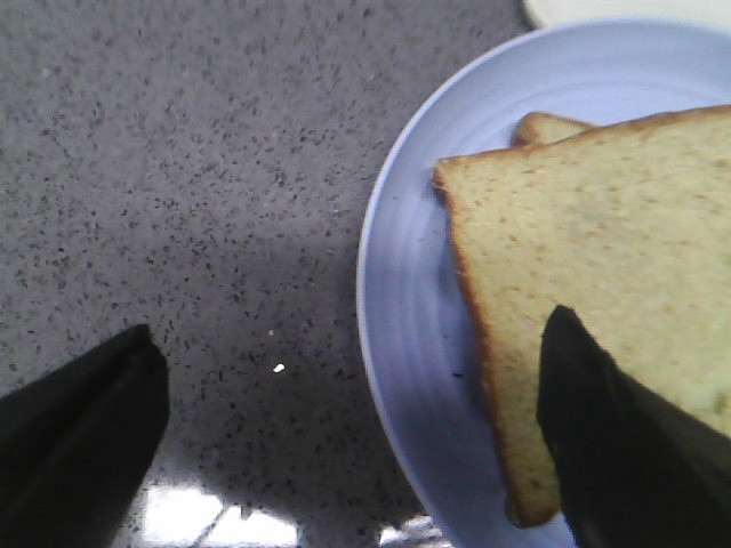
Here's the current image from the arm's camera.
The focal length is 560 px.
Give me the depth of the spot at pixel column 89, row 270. 0.213 meters
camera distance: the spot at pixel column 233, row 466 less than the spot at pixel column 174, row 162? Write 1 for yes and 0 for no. 1
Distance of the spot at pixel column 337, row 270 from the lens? 0.216 meters
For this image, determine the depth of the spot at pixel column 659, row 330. 0.175 meters
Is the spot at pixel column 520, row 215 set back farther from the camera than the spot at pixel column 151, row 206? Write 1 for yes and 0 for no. 0
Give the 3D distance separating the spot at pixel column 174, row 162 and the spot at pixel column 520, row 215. 0.137 meters
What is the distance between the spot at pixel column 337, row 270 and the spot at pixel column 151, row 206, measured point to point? 0.078 meters
